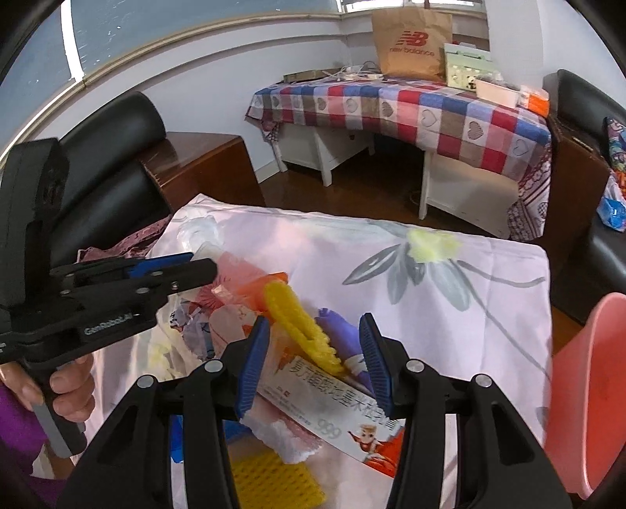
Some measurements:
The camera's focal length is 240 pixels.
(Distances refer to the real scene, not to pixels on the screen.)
The point at (127,171) and the point at (332,147) are 923mm apart.
From the lens, the point at (472,274) is about 184mm away.
The Euclidean distance from the point at (452,246) to the point at (285,303) measures 167mm.
The picture puts the point at (350,186) at a depth of 1177mm.
The camera sees the point at (452,246) at a depth of 202mm.
Along the camera's viewing axis, the point at (285,303) is 130mm out.
The point at (332,147) sits 1107mm from the camera.
